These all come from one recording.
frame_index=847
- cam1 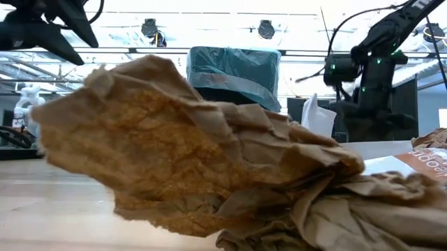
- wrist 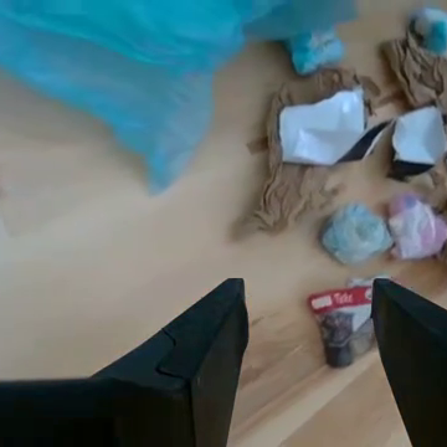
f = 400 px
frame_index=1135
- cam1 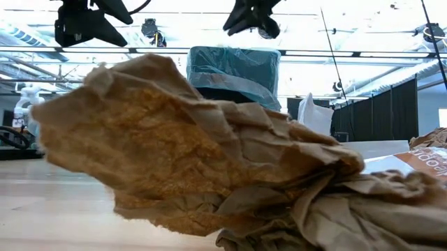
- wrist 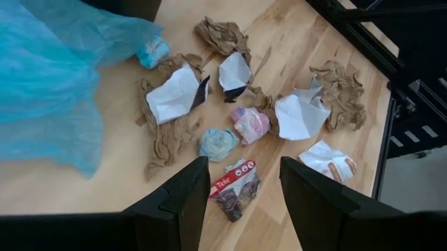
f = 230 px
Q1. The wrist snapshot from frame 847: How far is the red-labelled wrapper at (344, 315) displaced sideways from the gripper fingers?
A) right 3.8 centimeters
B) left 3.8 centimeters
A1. A

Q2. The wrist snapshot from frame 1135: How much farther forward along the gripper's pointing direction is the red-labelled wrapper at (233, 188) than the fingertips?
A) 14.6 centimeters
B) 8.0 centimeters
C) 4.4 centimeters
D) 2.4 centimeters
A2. A

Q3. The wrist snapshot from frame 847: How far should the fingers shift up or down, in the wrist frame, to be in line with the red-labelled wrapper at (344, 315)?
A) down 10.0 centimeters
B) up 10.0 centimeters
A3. A

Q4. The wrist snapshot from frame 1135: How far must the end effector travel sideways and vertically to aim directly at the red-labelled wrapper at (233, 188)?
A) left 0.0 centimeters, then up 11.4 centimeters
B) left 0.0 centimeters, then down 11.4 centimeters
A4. B

